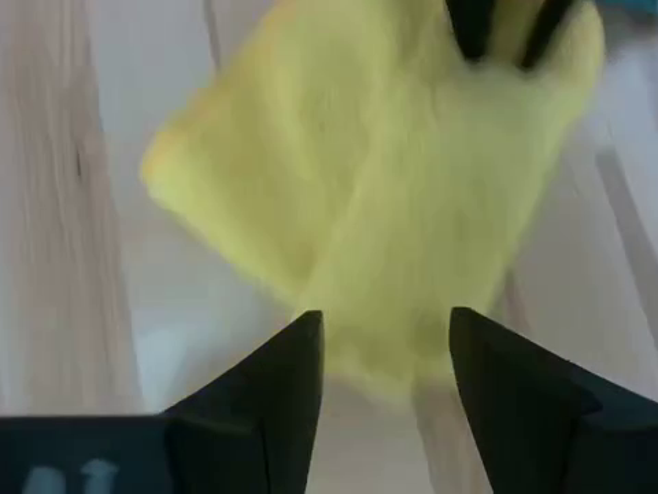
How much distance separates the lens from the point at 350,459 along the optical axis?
140mm

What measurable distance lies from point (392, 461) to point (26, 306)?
0.129 m

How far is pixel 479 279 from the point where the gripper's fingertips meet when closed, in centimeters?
5.1

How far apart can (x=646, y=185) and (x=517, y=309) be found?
70 millimetres

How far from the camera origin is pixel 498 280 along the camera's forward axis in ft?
0.492

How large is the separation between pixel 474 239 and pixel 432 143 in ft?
0.121

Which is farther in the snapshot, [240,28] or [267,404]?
[240,28]

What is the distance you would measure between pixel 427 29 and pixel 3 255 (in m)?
0.168

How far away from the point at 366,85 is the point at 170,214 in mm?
83

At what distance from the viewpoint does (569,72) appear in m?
0.159

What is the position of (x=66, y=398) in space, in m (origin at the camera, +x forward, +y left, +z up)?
(0.141, 0.083, -0.048)

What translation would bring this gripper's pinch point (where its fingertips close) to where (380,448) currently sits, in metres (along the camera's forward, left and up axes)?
(0.032, -0.003, -0.044)

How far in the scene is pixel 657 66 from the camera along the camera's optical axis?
6.70 inches

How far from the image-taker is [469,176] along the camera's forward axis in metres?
0.153

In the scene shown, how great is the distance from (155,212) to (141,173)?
0.015 m

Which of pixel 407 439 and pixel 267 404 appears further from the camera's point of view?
pixel 407 439

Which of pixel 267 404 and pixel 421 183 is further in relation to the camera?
pixel 421 183

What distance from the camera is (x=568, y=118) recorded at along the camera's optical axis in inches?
6.34

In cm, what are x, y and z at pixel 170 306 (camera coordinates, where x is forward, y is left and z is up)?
(14.8, 5.2, -2.0)

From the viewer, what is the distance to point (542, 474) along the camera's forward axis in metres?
0.064

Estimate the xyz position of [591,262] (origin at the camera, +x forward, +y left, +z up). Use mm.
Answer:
(155, -94, -6)

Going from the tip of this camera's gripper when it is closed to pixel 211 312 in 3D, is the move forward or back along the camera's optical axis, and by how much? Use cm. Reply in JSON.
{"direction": "forward", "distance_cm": 3.9}

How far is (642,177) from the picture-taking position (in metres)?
0.161

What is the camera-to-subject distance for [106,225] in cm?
15.2

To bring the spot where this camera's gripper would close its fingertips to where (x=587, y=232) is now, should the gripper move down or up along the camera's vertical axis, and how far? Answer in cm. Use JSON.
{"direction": "up", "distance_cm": 2.5}
